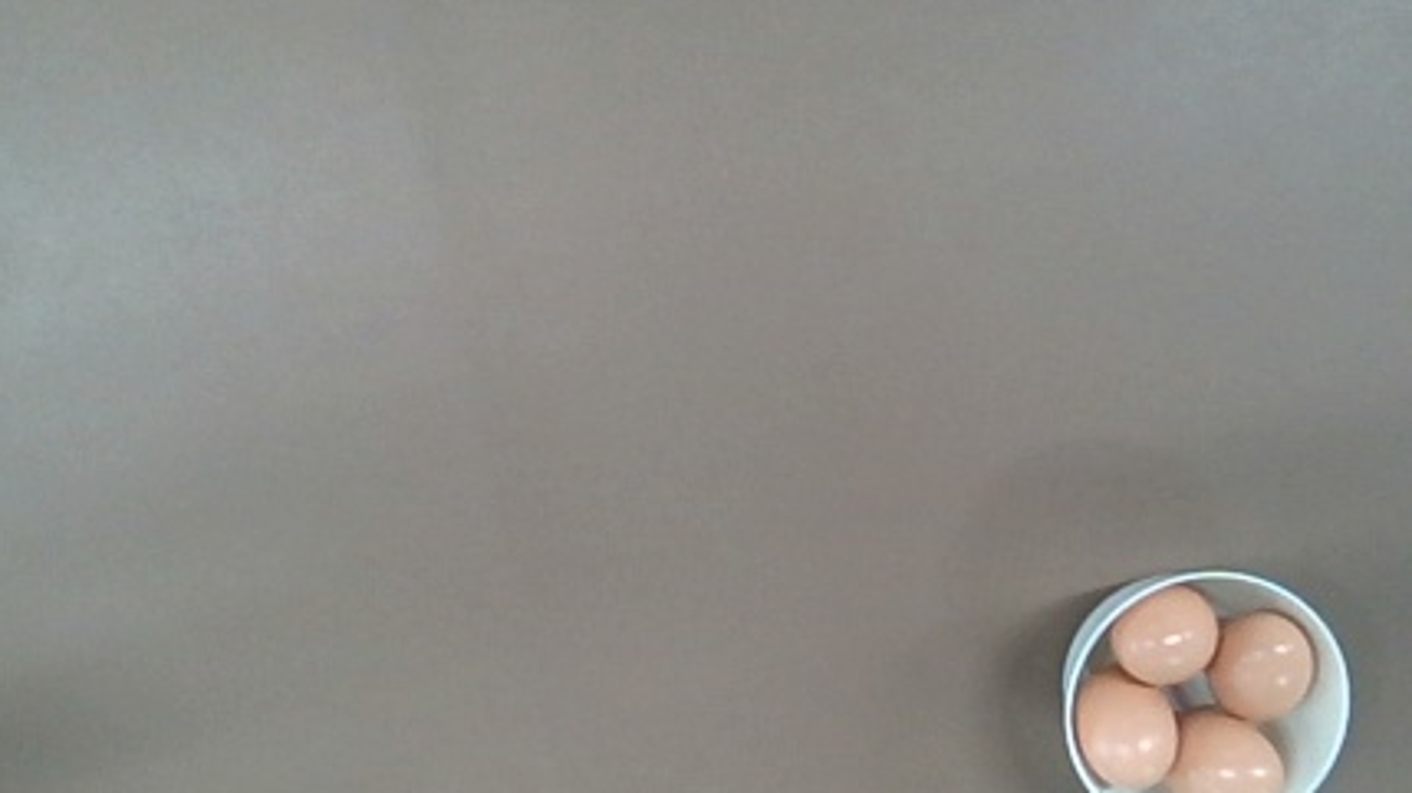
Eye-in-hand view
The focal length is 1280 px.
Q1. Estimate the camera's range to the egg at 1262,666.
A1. Approx. 523 millimetres

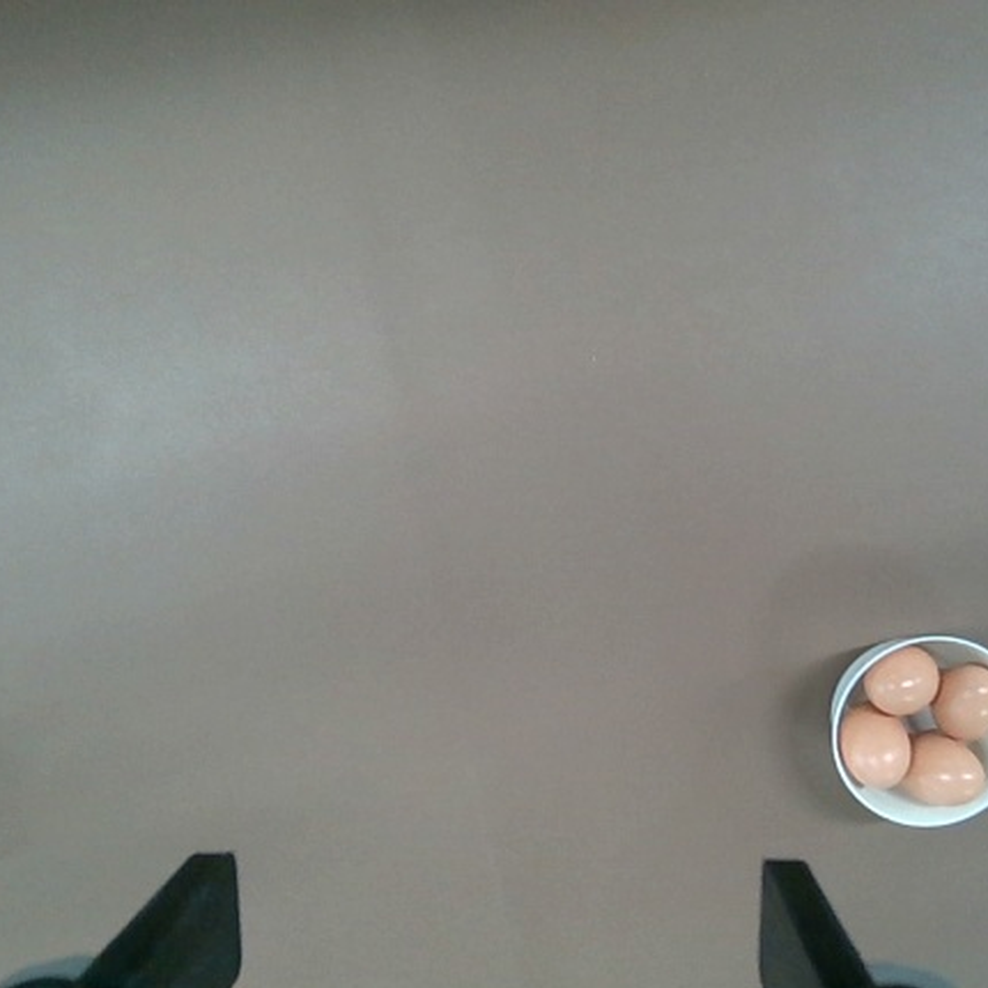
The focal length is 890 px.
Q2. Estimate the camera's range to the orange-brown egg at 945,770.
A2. Approx. 514 millimetres

